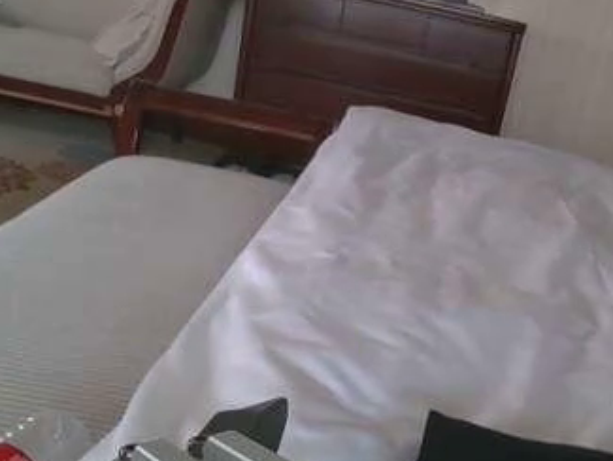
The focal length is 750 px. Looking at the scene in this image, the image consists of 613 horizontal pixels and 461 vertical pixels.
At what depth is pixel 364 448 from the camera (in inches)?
19.17

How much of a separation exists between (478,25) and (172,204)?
2045mm

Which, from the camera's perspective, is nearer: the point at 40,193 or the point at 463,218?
the point at 463,218

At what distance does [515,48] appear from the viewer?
3051mm

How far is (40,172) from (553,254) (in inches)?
93.11

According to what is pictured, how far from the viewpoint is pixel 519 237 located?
981mm

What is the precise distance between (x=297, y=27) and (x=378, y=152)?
6.386ft

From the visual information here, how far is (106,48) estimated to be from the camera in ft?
10.454

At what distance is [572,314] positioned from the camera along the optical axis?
753 mm

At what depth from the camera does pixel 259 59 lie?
3.210 meters

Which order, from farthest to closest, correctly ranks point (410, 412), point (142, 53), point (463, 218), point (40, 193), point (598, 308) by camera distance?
point (142, 53) > point (40, 193) > point (463, 218) > point (598, 308) > point (410, 412)

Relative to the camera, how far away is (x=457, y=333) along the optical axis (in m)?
0.671

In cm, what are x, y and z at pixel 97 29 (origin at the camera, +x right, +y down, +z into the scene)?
(-93.2, -90.9, 355.1)

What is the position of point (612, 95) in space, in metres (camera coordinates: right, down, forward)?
(1.498, -0.667, 3.493)

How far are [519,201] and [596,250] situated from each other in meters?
0.189

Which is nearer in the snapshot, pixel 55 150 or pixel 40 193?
pixel 40 193

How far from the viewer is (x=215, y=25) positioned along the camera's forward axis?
129.27 inches

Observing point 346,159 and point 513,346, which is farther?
point 346,159

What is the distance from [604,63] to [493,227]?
283.7cm

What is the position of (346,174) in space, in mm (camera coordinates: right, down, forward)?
(65, -88, 1189)

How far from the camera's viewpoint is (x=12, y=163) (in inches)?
116.61

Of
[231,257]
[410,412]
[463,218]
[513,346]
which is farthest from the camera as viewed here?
[231,257]

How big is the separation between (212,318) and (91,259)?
440 mm
